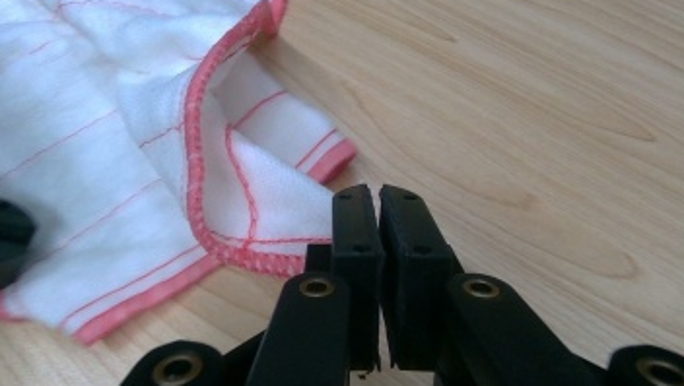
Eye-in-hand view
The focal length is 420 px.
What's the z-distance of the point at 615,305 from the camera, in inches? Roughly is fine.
~6 in.

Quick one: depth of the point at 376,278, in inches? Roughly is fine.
~3 in.

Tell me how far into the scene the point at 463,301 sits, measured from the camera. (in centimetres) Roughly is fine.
~7 cm.

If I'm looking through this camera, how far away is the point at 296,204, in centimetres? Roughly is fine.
~15 cm.

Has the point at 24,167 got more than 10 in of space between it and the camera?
No.

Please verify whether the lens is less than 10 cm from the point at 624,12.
No.

